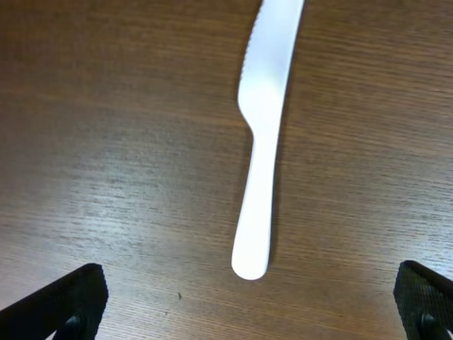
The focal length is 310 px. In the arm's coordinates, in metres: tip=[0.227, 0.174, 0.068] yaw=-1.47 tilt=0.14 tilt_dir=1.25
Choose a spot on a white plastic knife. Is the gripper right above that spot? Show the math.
White plastic knife: at (267, 59)
Going straight down, the gripper lands at: (269, 179)
Gap right in the picture ~ -0.003 m
Gap up in the picture ~ 0.061 m
Picture right, in the arm's axes = (cos(yaw), sin(yaw)) = (cos(-1.47), sin(-1.47)) = (0.101, -0.995)
Picture up, in the arm's axes = (-sin(yaw), cos(yaw)) = (0.995, 0.101)
Move = gap right * picture right + gap up * picture up = -0.003 * (0.101, -0.995) + 0.061 * (0.995, 0.101) = (0.060, 0.009) m
Target = tip + move = (0.227, 0.174) + (0.060, 0.009) = (0.287, 0.183) m
Distance to move = sqrt(0.060**2 + 0.009**2) = 0.061 m
Lined up (within 0.02 m)? 0.061 >= 0.02, so no
